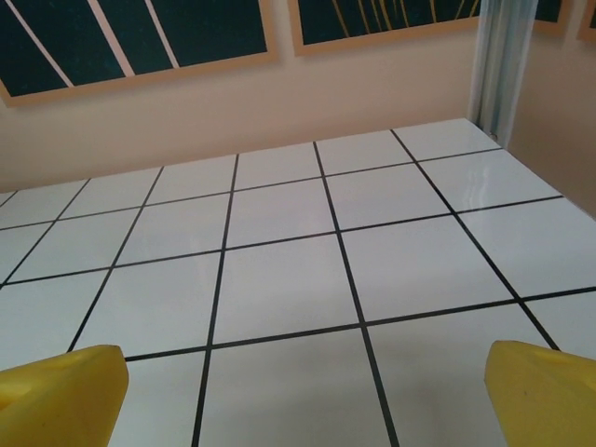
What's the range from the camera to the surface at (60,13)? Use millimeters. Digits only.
389
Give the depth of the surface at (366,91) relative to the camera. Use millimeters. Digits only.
462
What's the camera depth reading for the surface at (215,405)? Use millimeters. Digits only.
203
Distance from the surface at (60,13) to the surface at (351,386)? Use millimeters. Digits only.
464
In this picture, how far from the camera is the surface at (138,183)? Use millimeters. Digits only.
448
